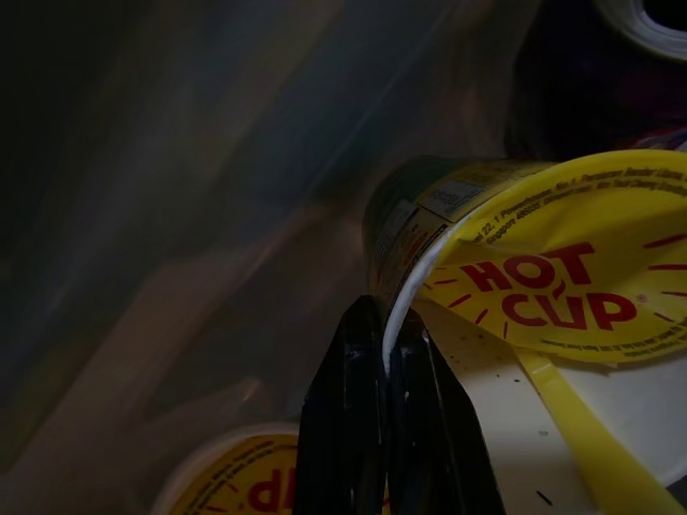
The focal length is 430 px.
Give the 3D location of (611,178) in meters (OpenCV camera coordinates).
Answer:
(0.045, -0.013, 0.072)

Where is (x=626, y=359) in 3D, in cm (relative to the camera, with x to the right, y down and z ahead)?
(8.1, 3.0, 12.3)

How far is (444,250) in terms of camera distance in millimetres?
75

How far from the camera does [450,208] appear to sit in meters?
0.082

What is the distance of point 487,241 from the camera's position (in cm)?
8.2

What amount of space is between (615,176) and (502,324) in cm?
7.8

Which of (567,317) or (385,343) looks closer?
(385,343)

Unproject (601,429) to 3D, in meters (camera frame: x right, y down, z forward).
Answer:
(0.075, 0.050, 0.124)

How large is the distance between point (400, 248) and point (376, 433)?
1.53 inches

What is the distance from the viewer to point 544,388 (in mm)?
140

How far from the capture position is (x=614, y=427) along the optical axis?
0.417ft

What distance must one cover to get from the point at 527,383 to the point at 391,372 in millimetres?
88

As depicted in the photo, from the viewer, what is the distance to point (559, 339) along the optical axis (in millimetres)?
133

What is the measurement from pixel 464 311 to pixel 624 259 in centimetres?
5.2

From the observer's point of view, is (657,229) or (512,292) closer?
(657,229)

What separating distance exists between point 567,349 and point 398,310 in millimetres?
84

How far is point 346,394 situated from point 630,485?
94mm

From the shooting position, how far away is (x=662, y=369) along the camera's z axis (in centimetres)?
12.2

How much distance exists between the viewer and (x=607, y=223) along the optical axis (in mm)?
89

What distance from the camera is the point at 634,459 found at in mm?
117

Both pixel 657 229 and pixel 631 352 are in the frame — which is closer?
pixel 657 229
